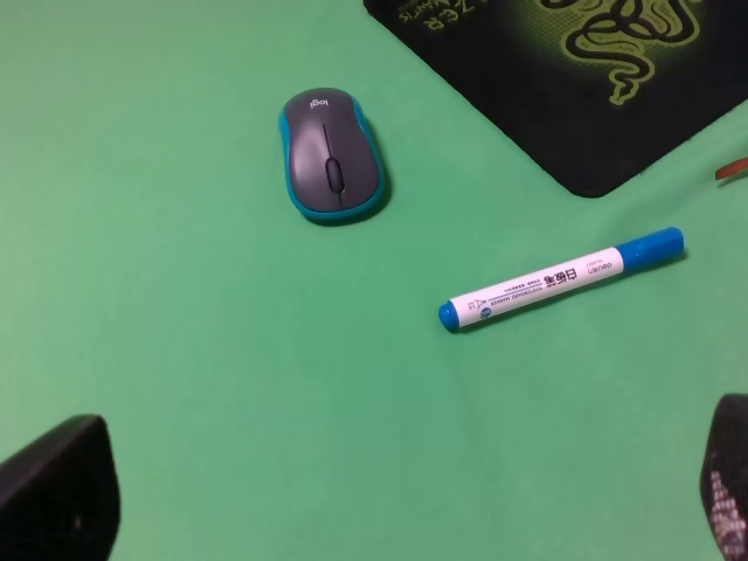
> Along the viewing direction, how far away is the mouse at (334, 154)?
0.433 m.
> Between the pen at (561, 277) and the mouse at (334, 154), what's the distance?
0.153 m.
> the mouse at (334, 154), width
0.058 m.
